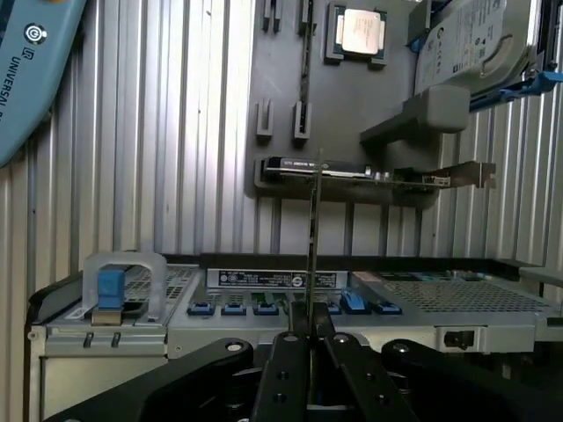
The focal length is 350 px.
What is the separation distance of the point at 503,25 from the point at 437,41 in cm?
8.4

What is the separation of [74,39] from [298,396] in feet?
1.272

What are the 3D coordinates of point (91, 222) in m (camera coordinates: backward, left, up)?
(-0.341, 0.187, -0.008)

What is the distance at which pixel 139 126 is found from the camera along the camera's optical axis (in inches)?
13.50

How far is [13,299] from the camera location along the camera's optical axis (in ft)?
1.101

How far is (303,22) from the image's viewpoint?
32.8 centimetres

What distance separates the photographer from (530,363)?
1.146 feet

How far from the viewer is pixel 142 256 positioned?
0.220 metres

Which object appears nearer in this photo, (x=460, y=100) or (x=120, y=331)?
(x=120, y=331)

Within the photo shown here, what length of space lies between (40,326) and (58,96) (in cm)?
24.6

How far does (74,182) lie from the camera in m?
0.337

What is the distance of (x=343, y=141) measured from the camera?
0.360 metres

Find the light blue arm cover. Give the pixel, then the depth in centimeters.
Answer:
[36,62], 29.4 centimeters

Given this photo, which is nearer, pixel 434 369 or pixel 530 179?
pixel 434 369

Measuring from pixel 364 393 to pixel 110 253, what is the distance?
0.614 feet

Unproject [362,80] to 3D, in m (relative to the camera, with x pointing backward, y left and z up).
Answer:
(-0.359, -0.085, 0.140)

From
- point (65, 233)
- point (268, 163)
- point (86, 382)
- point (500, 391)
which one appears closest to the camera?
point (500, 391)

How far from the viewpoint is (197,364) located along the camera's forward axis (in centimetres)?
9.3

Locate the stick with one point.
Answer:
(313, 246)
